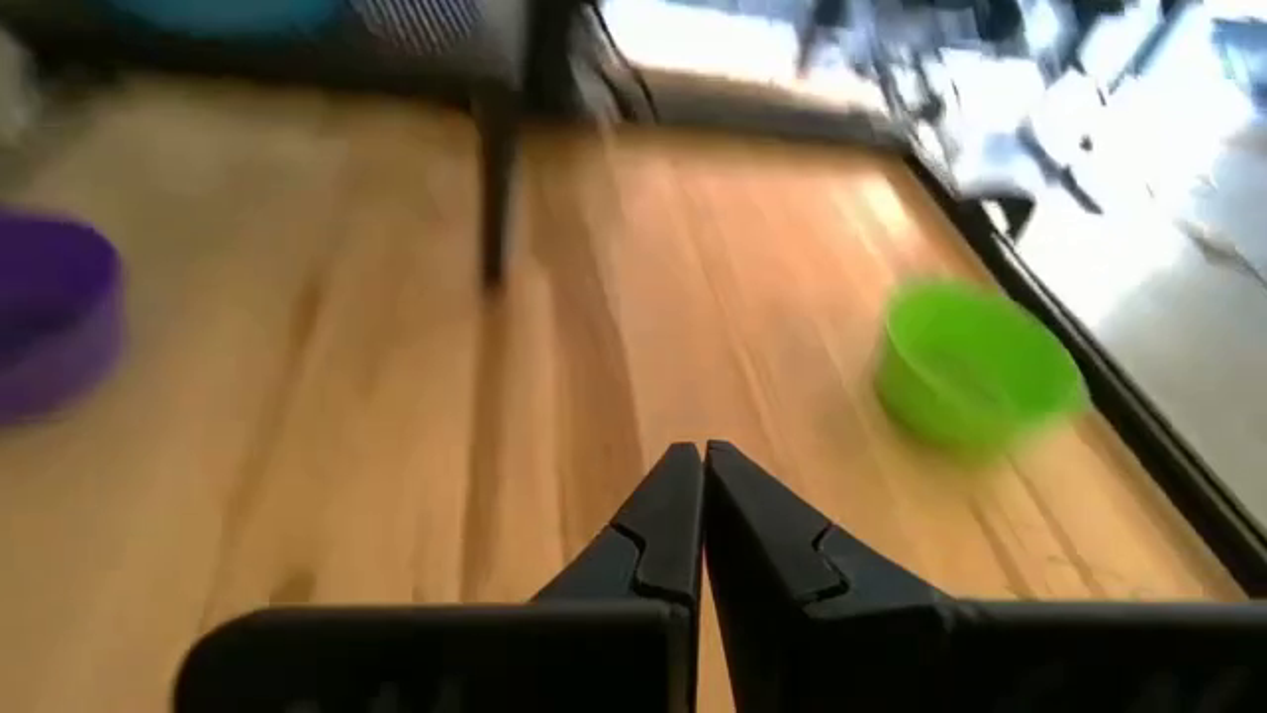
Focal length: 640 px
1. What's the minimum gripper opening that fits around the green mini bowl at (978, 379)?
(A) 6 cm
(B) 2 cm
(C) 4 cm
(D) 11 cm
D
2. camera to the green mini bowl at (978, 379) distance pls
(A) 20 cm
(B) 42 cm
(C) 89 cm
B
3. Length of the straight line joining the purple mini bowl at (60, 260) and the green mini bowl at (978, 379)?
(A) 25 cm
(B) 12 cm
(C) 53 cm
C
